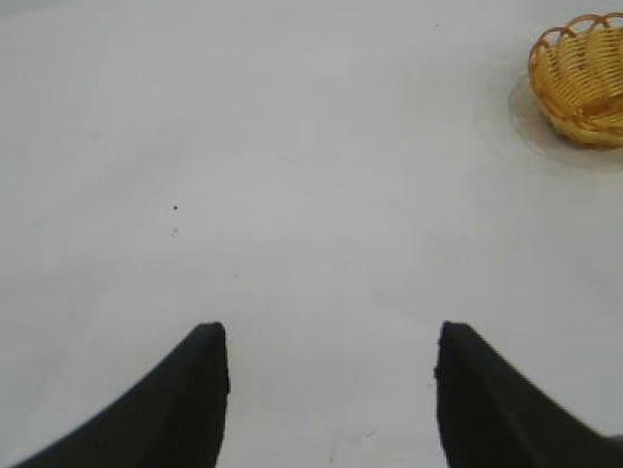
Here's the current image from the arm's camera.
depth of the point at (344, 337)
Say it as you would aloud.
thirty-six centimetres
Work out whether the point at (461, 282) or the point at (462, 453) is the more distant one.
the point at (461, 282)
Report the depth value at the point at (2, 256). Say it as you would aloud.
forty-one centimetres
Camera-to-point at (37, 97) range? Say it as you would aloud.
fifty centimetres
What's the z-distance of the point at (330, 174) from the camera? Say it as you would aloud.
forty-four centimetres
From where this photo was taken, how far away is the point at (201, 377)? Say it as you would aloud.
ten centimetres
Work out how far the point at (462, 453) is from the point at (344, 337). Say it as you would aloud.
twenty-six centimetres
